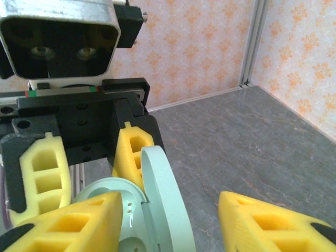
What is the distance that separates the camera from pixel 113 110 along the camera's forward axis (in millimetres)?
138

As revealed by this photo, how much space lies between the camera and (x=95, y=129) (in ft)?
0.474

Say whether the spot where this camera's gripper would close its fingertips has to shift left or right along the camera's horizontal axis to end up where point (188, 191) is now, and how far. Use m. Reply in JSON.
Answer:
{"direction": "right", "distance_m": 0.045}

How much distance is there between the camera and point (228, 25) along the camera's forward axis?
2.435ft

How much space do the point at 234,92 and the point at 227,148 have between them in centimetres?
30.4

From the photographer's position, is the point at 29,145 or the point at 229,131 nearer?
the point at 29,145

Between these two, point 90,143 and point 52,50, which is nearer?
point 52,50

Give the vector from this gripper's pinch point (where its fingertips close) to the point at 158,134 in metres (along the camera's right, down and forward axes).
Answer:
(-0.008, -0.028, 0.040)

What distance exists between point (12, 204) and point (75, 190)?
18.86 inches

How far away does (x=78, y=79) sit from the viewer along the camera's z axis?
13.6 centimetres

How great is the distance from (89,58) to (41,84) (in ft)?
0.168

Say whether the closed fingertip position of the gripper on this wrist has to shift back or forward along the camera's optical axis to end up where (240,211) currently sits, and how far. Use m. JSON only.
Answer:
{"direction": "back", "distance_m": 0.022}

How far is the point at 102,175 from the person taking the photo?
1.801ft

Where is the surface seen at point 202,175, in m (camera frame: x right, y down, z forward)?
(0.085, 0.134, 0.534)

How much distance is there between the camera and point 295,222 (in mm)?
64

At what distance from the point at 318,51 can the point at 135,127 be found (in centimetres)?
68.0

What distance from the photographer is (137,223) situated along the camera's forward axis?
10.3cm

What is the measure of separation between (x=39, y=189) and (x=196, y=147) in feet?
1.740

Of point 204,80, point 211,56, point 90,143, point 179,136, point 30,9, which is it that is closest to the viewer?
point 30,9

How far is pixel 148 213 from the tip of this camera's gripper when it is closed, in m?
0.021

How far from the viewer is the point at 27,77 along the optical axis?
9.5 cm

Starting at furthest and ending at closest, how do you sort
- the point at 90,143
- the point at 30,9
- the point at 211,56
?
the point at 211,56 > the point at 90,143 > the point at 30,9

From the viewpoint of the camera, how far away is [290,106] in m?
0.728

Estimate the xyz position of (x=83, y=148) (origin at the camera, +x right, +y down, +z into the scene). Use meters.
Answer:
(-0.063, 0.018, 0.149)

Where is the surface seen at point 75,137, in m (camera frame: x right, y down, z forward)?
(-0.065, 0.009, 0.141)

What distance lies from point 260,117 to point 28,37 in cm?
72.0

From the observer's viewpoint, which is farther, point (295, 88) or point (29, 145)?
point (295, 88)
